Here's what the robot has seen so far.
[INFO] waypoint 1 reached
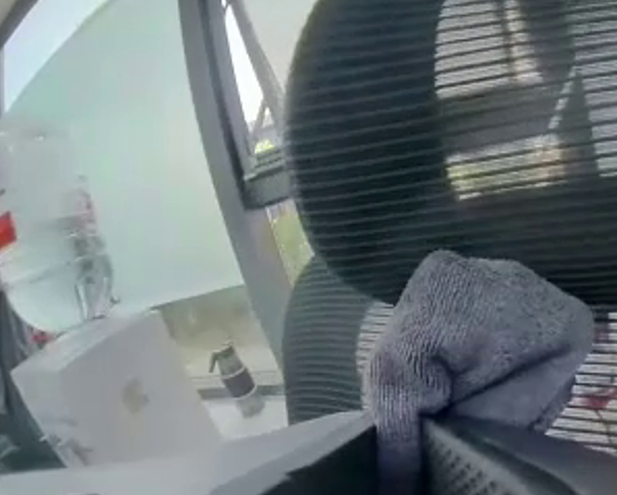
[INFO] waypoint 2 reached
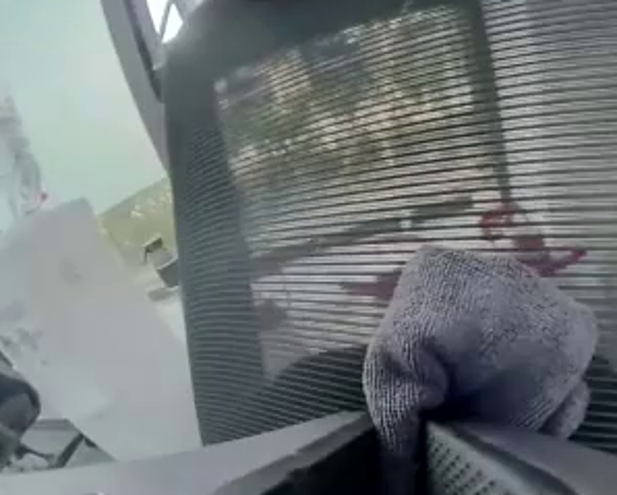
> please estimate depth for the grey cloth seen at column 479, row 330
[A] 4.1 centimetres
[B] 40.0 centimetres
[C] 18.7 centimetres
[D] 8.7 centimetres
D
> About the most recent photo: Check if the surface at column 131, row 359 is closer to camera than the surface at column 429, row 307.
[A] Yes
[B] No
B
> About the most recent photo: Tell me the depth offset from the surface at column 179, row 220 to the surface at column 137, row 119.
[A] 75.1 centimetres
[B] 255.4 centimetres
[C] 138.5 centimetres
A
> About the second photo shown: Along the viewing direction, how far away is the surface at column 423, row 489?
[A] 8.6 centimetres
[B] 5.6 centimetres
A
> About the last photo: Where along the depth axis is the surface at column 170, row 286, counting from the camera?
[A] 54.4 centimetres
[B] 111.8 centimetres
B
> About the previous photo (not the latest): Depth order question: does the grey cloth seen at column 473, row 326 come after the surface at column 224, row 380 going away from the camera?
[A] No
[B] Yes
A
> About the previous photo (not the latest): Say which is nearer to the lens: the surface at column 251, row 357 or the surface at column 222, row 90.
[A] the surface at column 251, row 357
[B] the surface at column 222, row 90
B
